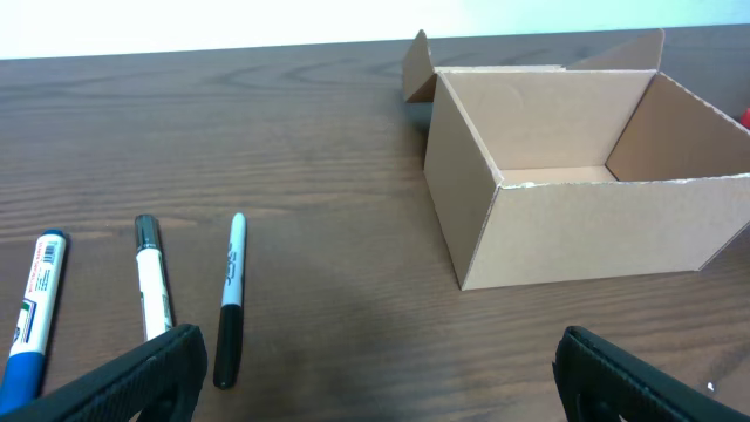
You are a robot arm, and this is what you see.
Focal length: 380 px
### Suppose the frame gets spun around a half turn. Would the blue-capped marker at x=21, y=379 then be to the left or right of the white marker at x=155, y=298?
Right.

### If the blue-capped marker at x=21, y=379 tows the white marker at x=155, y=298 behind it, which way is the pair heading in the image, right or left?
Left.

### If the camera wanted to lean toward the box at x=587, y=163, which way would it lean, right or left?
Right.

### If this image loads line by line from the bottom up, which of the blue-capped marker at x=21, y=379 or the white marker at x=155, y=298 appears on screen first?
The blue-capped marker.

